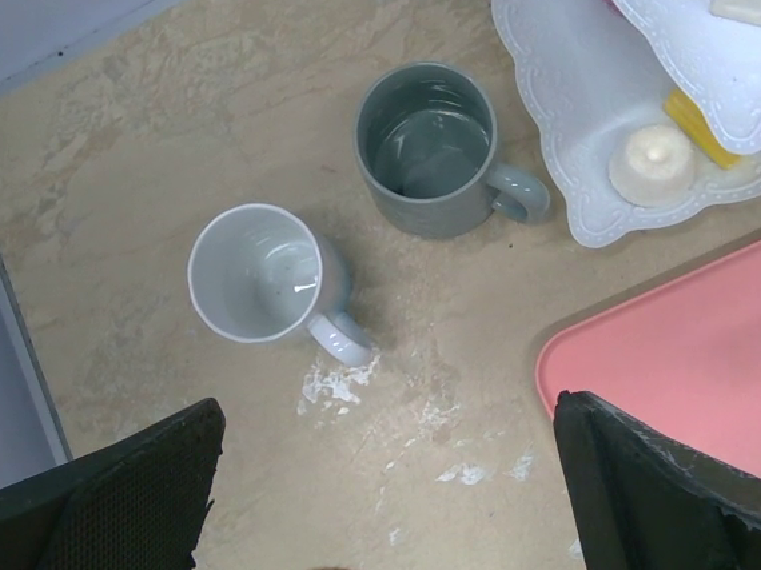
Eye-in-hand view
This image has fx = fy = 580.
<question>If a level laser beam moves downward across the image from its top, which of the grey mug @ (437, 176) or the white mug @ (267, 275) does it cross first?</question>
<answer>The grey mug</answer>
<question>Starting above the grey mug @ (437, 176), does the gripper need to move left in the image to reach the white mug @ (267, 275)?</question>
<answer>Yes</answer>
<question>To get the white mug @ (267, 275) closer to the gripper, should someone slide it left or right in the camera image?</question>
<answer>Right</answer>
